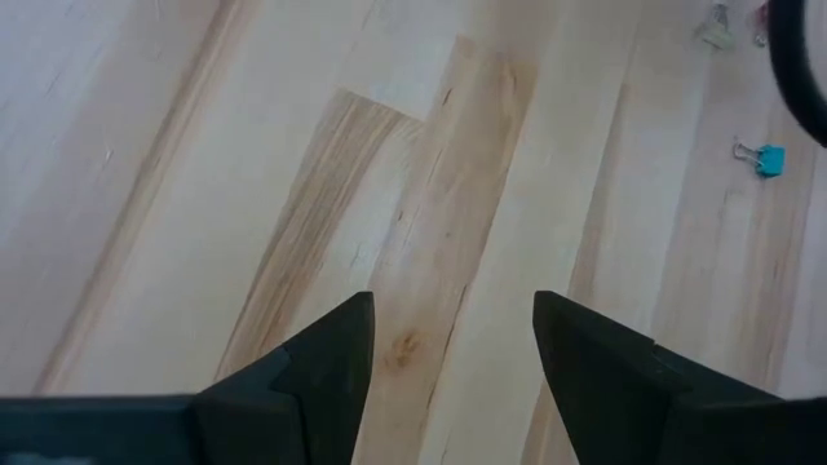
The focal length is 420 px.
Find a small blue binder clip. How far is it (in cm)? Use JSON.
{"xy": [765, 156], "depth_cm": 22.0}
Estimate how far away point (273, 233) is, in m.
0.171
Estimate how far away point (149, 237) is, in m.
0.162
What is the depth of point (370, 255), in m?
0.178
